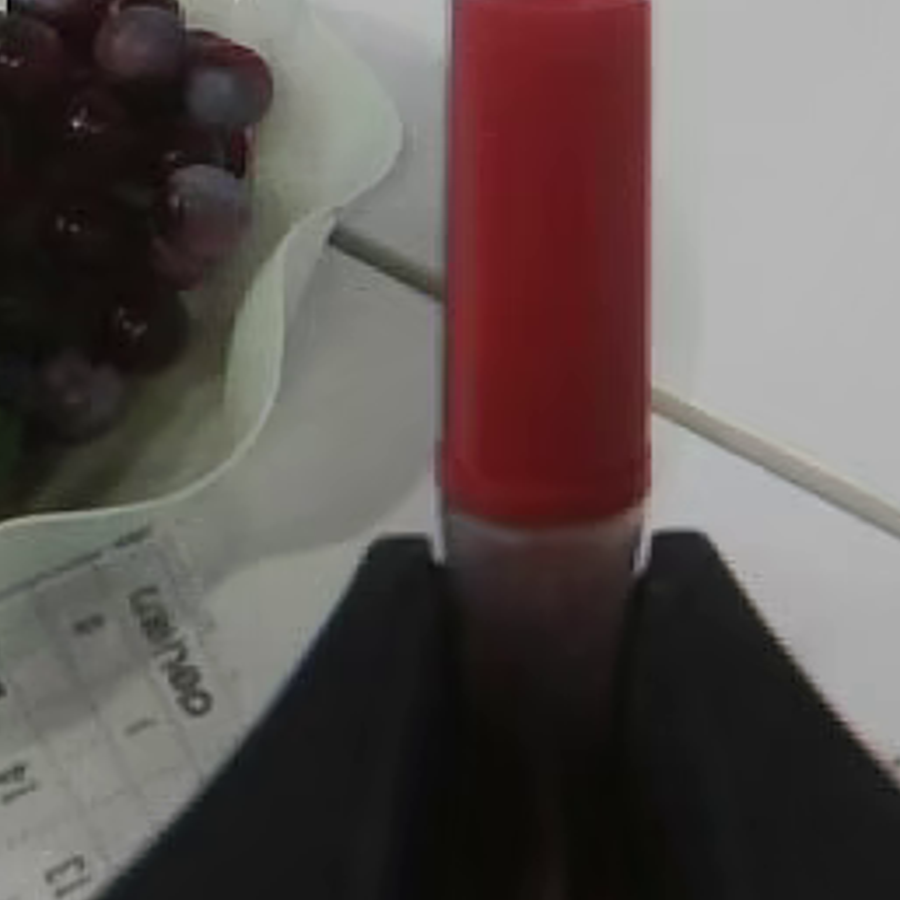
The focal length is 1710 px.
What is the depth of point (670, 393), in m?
0.332
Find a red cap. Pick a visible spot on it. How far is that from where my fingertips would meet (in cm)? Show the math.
Where the fingertips would meet: at (529, 585), depth ≈ 12.1 cm
Red cap: at (551, 54), depth ≈ 9.5 cm
Forward = object depth − fingertip depth = 9.5 − 12.1 = -2.6 cm
Right of the fingertips ≈ 0.1 cm
Down from the fingertips ≈ -3.5 cm
Distance = √(forward² + right² + down²) = √((-2.6)² + 0.1² + (-3.5)²) = 4.4 cm
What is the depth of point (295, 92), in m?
0.351
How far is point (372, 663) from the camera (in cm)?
9.8
